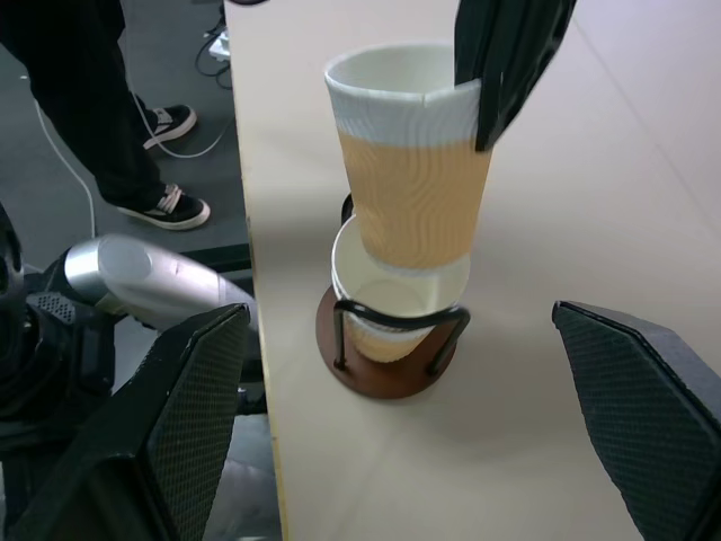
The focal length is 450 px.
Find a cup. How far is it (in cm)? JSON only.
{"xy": [407, 124], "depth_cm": 15.4}
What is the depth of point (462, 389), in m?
0.318
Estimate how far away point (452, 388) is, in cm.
31.8
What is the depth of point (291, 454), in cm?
29.7
